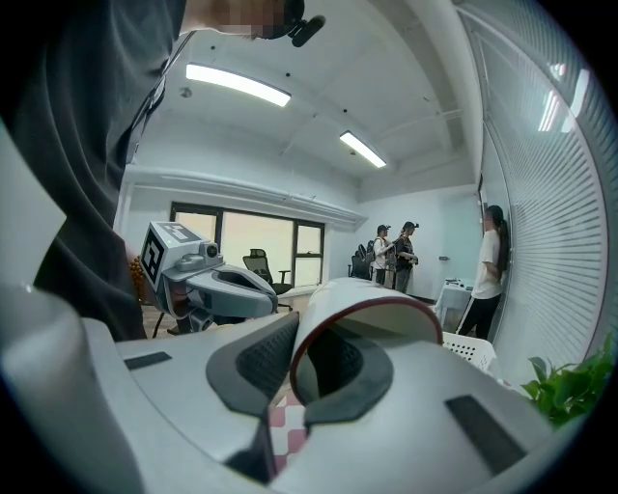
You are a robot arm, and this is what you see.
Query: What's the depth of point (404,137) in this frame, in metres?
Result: 2.337 m
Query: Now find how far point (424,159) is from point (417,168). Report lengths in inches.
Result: 11.1 in
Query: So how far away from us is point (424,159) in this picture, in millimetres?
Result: 2682 mm
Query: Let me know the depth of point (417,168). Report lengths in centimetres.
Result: 285.5 cm
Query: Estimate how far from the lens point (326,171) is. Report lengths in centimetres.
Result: 365.5 cm
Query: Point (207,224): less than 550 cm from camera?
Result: yes
